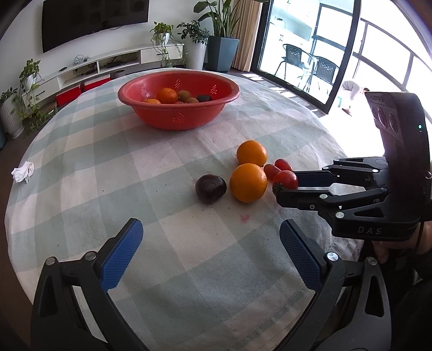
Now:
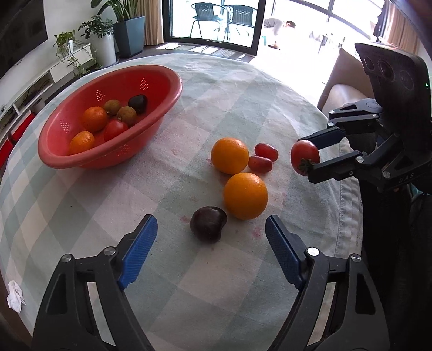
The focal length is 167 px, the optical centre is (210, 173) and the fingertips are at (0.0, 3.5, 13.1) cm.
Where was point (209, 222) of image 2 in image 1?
[211, 185]
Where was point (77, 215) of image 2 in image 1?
[120, 147]
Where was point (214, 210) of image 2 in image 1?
[220, 179]
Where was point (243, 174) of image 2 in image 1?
[252, 164]
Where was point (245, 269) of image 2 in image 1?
[218, 239]
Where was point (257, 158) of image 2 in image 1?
[272, 166]
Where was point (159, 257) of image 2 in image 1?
[160, 195]
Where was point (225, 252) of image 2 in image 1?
[211, 217]
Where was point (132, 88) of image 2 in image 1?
[204, 89]
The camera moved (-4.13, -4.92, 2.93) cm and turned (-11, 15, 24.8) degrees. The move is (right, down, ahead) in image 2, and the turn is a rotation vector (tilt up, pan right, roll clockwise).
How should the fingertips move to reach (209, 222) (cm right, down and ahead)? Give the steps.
Same point in image 1: (211, 185)
Lens distortion: small
Without the rotation = (211, 185) rotated by (11, -15, -24.8) degrees = (166, 162)
Parallax in y = 162 - 222 = -60 px
Pixels from centre = 162 - 173 = -11 px
Depth = (focal length * move down - pixels from centre * move ahead) / parallax = (167 * (-4.92) - (-11) * 2.93) / (-60) = (-821.64 - (-32.23)) / (-60) = -789.41 / (-60) = 13.2 cm
Right of the camera: about -0.1 cm
Down from the camera: about 4.1 cm
From the fingertips = (right, down, depth) - fingertips = (-0.1, 4.1, 13.2) - (0.0, 3.5, 13.1) = (-0.1, 0.6, 0.1) cm
Between the fingers? yes
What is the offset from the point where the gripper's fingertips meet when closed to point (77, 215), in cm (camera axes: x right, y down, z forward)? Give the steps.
Same point in image 1: (120, 147)
Lens distortion: too large to triangulate
Estimated depth: about 13.2 cm
Right of the camera: about -14.2 cm
Down from the camera: about 4.6 cm
From the fingertips = (right, down, depth) - fingertips = (-14.2, 4.6, 13.2) - (0.0, 3.5, 13.1) = (-14.2, 1.1, 0.1) cm
Between the fingers? no
